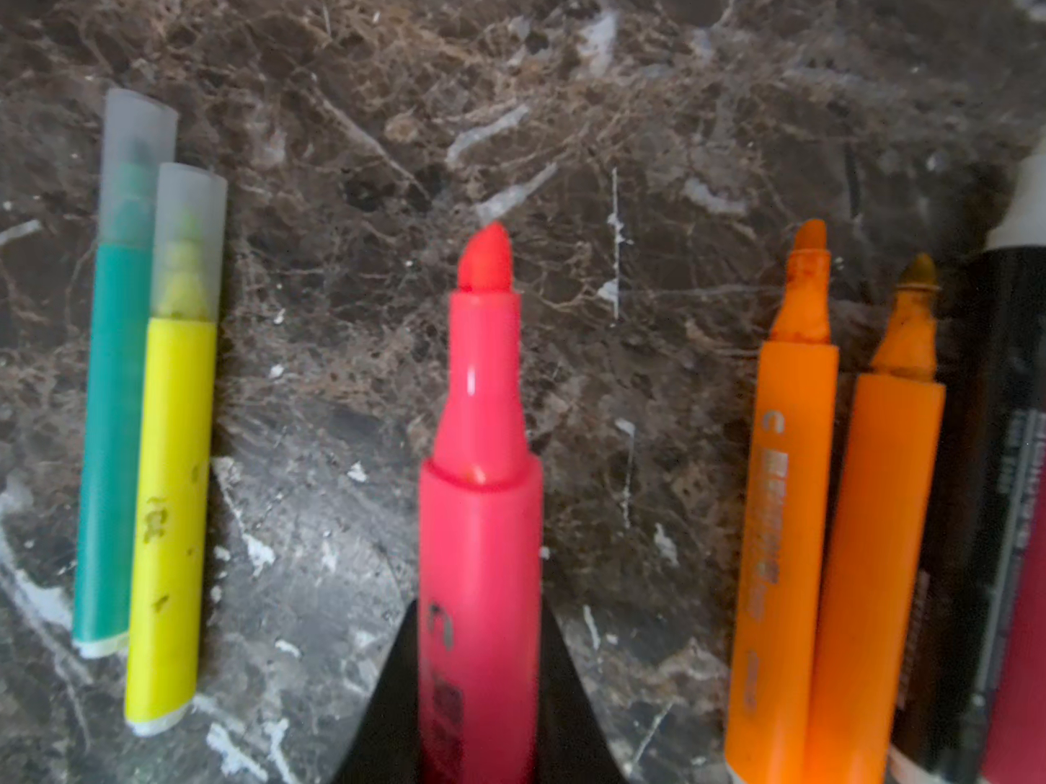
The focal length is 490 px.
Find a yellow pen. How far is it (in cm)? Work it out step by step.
Location: (189, 227)
Opposite edges: (158, 732), (192, 167)
Apparent size = sqrt((192 - 158)^2 + (732 - 167)^2) = 566 px
Real size: about 13.1 cm
Distance = focal length * real size / apparent size = 490 * 13.1 / 566 = 11.3 cm
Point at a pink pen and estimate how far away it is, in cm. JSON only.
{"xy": [1044, 668], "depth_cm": 9.9}
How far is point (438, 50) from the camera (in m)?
0.124
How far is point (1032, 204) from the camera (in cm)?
10.2
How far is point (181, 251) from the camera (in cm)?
12.0
